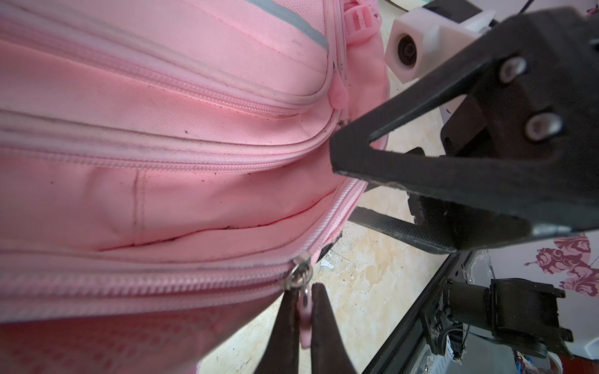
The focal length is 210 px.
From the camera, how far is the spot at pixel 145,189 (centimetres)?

8.8 centimeters

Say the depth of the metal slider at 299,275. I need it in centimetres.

9.3 centimeters

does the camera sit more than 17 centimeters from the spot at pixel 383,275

yes

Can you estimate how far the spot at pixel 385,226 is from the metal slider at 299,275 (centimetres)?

6.6 centimeters

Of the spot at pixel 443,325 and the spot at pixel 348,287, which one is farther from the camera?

the spot at pixel 443,325

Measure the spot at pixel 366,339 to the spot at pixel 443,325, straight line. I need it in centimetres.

18.6 centimeters

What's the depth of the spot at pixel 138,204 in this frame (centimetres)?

8.6 centimeters

